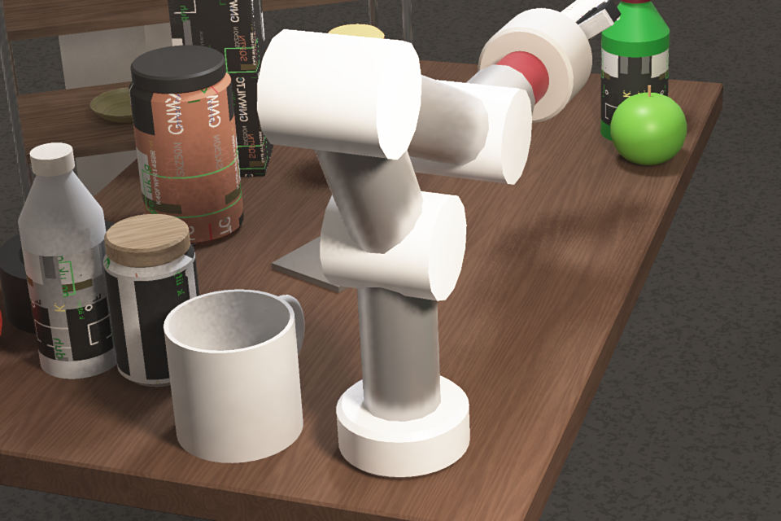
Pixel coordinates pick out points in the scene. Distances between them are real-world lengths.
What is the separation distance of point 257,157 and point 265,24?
3269mm

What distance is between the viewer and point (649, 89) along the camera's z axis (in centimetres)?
155.8

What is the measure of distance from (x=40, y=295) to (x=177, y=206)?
0.22m

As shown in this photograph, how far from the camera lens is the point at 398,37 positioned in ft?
15.31

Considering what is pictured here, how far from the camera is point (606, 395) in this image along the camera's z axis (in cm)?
300.7

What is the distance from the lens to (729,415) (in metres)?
2.93

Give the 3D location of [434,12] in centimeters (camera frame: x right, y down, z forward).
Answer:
(12.0, -68.5, 483.1)

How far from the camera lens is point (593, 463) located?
2.82m

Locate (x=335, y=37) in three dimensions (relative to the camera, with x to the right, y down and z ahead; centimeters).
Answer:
(-3.1, -12.7, 99.5)

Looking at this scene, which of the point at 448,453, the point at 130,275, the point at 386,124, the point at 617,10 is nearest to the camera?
the point at 386,124

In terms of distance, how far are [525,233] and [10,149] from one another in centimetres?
282.7

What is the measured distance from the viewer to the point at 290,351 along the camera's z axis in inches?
46.20

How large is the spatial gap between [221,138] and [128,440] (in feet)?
1.07

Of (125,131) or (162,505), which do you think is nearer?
(162,505)

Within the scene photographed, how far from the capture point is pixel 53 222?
4.056 ft

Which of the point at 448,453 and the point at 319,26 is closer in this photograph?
the point at 448,453

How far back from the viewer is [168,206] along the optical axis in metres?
1.46

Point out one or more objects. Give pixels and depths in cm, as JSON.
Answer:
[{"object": "mug", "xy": [236, 384], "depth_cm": 115.2}]
